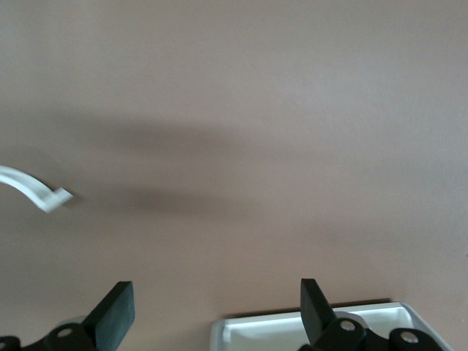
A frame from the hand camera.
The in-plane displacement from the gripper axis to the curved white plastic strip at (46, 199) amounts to 0.219 m to the left and 0.022 m up.
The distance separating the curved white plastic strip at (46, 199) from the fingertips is 0.282 m.
